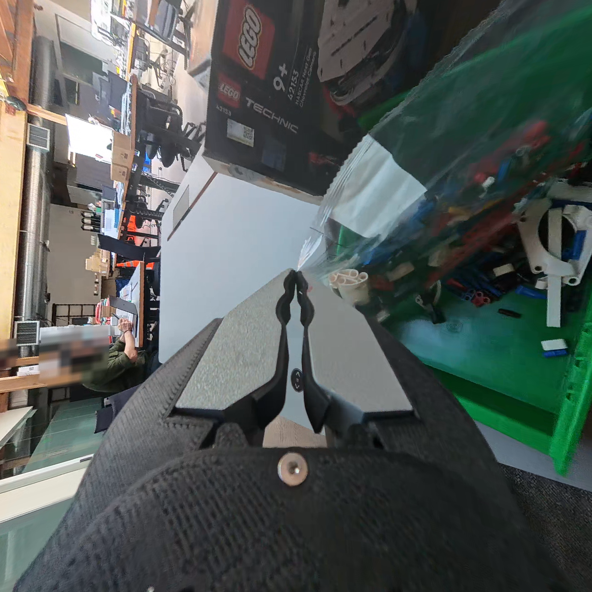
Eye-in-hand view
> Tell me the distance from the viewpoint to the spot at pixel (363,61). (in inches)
10.6
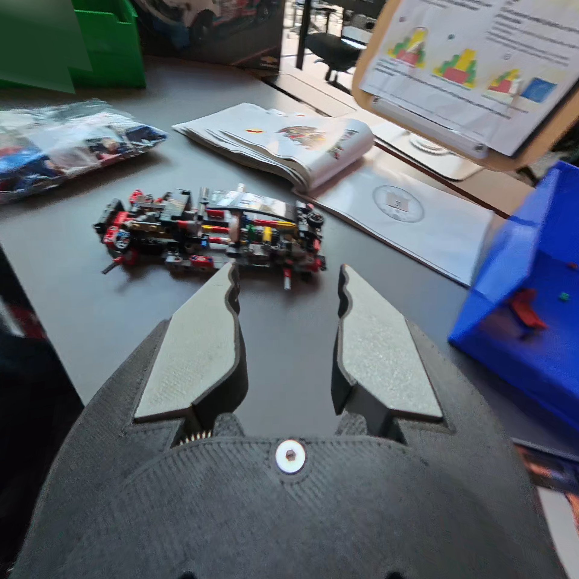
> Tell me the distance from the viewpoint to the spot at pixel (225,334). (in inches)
3.4
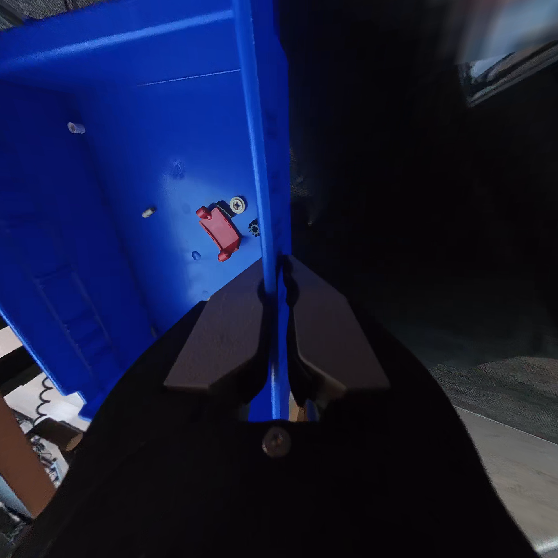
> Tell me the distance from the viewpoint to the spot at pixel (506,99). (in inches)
5.9
